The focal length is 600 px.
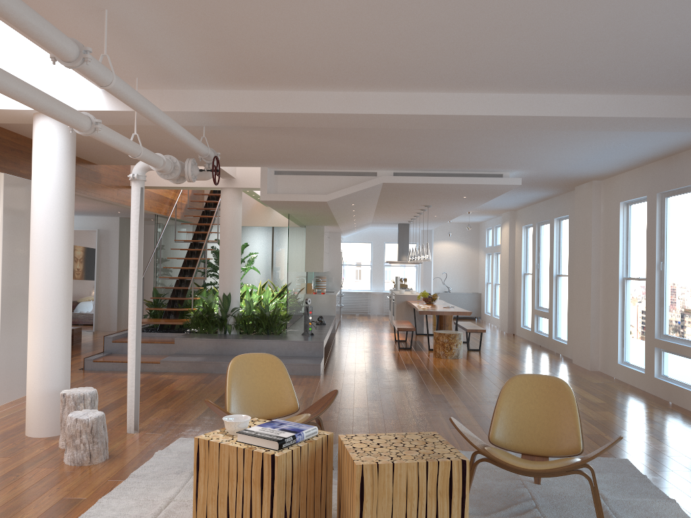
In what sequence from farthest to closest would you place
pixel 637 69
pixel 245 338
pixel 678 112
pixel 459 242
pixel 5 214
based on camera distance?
pixel 459 242 > pixel 245 338 > pixel 5 214 > pixel 678 112 > pixel 637 69

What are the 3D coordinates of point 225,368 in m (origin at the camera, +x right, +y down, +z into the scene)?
(-1.55, 1.42, 7.77)

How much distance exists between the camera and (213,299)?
9211 millimetres

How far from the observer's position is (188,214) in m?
12.1

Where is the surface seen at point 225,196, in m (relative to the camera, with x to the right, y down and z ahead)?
(-1.82, -0.94, 9.04)

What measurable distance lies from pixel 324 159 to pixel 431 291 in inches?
425

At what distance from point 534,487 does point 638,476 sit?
0.81m

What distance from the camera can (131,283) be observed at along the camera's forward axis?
498 centimetres

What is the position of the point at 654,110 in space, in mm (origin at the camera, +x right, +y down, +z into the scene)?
(2407, -1153, 4656)

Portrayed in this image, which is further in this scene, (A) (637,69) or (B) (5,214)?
(B) (5,214)

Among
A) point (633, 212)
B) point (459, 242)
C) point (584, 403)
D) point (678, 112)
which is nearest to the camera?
point (678, 112)

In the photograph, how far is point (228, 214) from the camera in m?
9.02

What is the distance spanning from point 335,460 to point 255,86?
9.38 feet

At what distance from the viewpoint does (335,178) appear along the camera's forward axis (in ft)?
26.2

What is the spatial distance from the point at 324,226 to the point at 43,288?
817cm

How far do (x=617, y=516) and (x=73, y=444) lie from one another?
354 cm

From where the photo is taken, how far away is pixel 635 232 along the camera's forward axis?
7.70 metres

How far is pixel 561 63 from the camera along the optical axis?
13.0 ft

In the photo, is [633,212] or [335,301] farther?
[335,301]

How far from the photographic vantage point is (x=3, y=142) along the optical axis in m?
5.83

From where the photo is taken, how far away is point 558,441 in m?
3.64

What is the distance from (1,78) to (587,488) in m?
4.05

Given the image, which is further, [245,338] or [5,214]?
[245,338]
